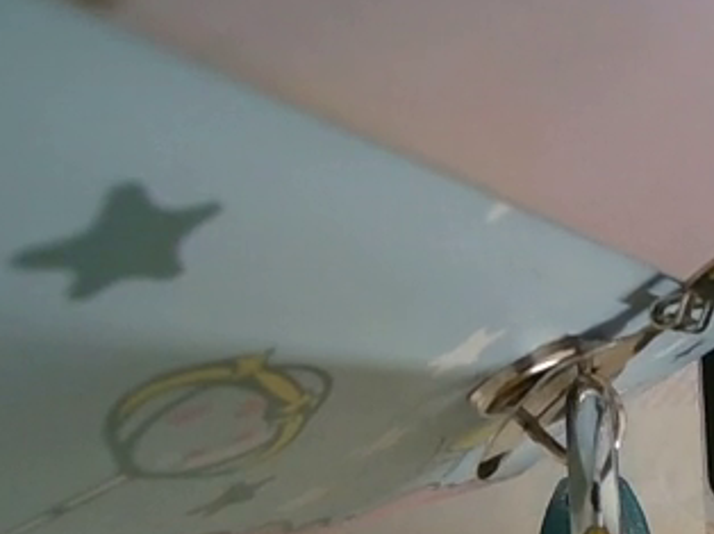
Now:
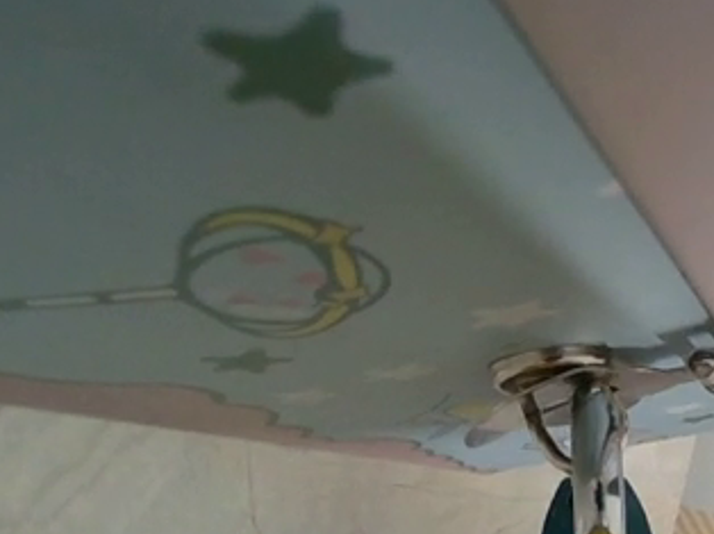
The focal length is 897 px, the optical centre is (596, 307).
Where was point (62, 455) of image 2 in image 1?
out of view
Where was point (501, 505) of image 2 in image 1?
out of view
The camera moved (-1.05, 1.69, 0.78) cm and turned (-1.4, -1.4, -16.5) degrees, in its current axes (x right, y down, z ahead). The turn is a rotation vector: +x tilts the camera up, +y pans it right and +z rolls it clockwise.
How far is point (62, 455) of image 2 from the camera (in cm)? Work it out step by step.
In image 1: out of view, so can't triangulate
Estimated depth ~ 14.1 cm
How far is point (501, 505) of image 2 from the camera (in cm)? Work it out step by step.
In image 1: out of view, so can't triangulate
Estimated depth ~ 31.5 cm
